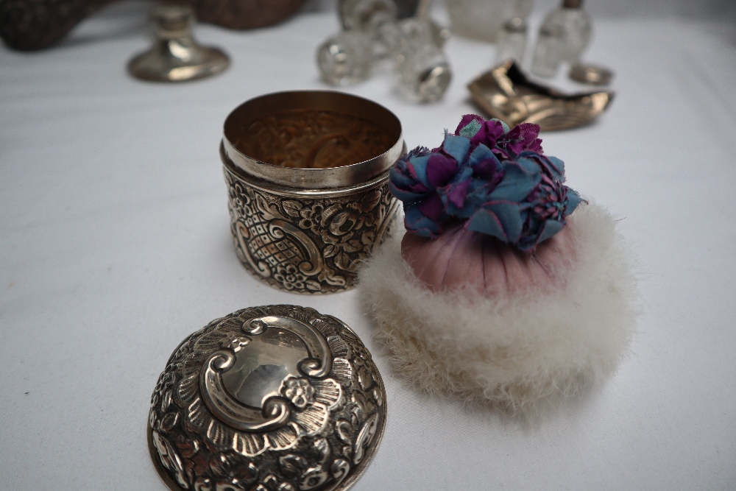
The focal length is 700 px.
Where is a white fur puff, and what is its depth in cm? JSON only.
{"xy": [509, 325], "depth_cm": 22.7}
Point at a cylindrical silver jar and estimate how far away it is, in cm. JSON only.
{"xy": [308, 186], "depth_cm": 25.6}
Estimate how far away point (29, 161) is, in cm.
34.8
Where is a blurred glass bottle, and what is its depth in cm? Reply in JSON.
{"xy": [420, 62], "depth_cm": 39.7}
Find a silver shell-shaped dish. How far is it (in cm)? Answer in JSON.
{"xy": [533, 101], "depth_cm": 37.5}
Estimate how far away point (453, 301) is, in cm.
23.2
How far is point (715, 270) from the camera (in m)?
0.30
